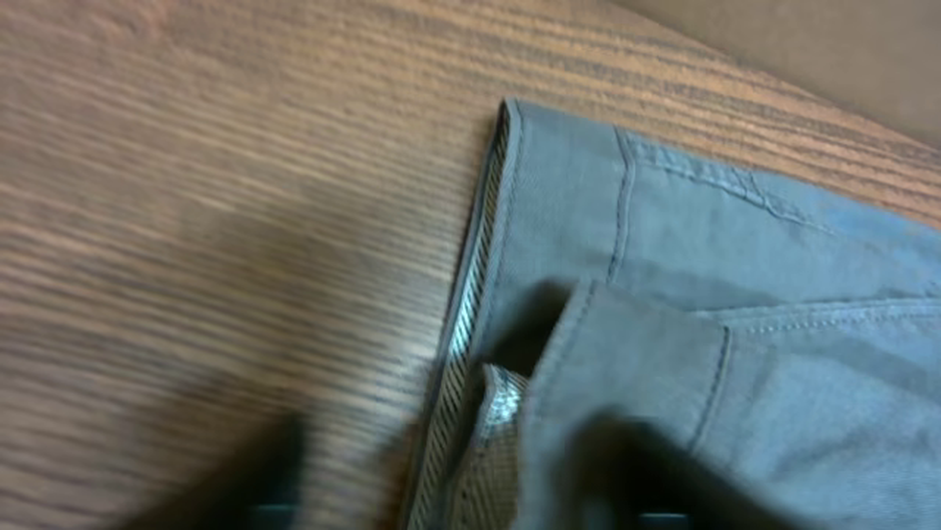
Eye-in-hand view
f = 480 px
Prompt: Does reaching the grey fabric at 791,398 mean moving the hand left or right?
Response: right

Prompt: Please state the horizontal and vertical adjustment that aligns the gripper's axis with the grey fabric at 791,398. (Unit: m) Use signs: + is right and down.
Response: (0.098, 0.027)

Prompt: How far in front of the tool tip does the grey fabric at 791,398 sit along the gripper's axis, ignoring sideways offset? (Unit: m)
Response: 0.041

